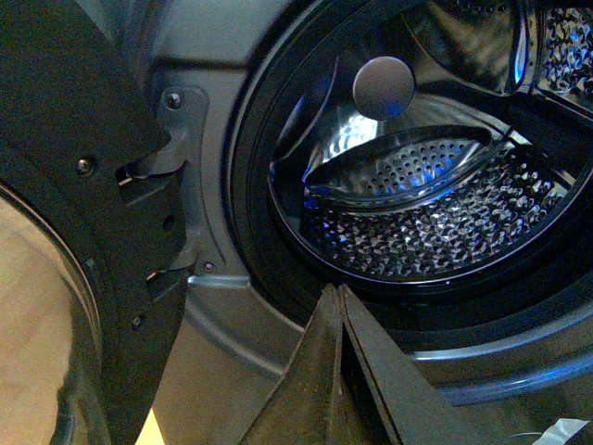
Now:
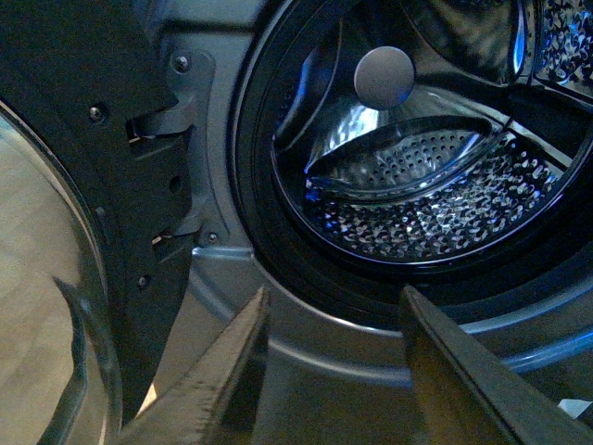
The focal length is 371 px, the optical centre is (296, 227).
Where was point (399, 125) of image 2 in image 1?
[398, 134]
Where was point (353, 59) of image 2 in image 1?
[352, 68]
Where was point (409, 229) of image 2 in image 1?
[407, 239]
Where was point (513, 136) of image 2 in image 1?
[513, 146]
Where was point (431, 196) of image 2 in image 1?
[430, 204]
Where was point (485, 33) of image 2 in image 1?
[485, 42]
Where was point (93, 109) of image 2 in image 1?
[80, 162]
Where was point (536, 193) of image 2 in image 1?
[536, 207]
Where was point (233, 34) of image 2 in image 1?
[226, 71]
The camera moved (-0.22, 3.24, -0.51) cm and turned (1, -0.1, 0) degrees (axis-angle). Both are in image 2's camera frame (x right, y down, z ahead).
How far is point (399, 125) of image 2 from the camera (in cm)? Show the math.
In image 1: (398, 134)
Lens distortion: small
Corrected for the turn = (398, 134) rotated by (-1, 0.1, 0) degrees = (398, 141)
Parallax in y = 141 - 125 = 16 px
Pixels from centre = 141 - 227 = -86 px
Depth = (focal length * move down - pixels from centre * move ahead) / parallax = (371 * 3.24 - (-86) * (-0.51)) / 16 = (1202.04 - 43.86) / 16 = 1158.18 / 16 = 72.4 cm
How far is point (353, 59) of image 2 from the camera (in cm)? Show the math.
In image 1: (352, 68)
Lens distortion: small
Corrected for the turn = (352, 68) rotated by (-1, 0.1, 0) degrees = (352, 76)
Parallax in y = 76 - 59 = 17 px
Pixels from centre = 76 - 227 = -151 px
Depth = (focal length * move down - pixels from centre * move ahead) / parallax = (371 * 3.24 - (-151) * (-0.51)) / 17 = (1202.04 - 77.01) / 17 = 1125.03 / 17 = 66.2 cm
